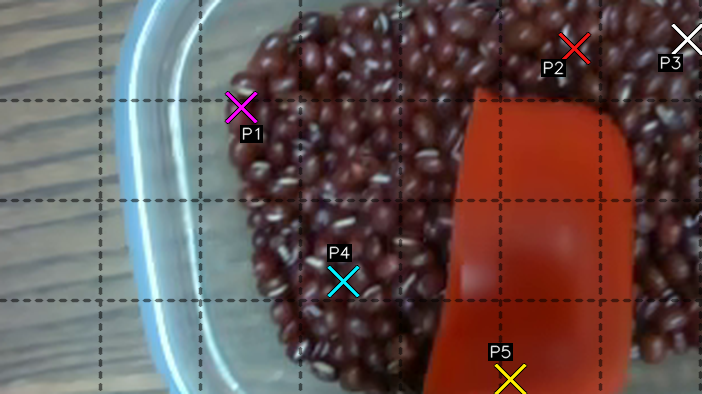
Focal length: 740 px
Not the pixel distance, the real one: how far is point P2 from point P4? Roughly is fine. Looks like 71 mm.
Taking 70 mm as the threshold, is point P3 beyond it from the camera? yes
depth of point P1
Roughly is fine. Somewhere near 164 mm.
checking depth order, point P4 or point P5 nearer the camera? Point P5 is closer to the camera.
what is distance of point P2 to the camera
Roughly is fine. That's 155 mm.
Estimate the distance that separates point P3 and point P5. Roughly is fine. It's about 92 mm.
